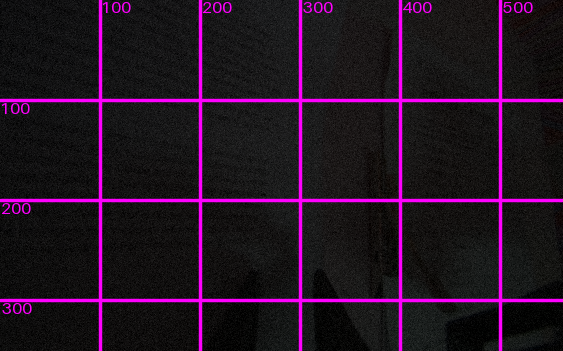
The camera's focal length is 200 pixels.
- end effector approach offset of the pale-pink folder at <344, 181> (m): 0.056
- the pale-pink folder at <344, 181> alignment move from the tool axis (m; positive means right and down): [0.043, -0.022]
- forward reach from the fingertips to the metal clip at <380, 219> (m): 0.050
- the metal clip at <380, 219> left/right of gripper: right
